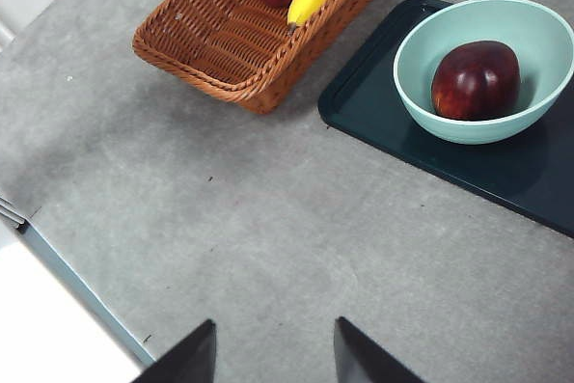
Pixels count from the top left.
What is the full left/right, up/down, forward/back move of the jaws toward the dark maroon plum? Answer: 5.6 inches to the right, 2.3 inches up, 8.5 inches forward
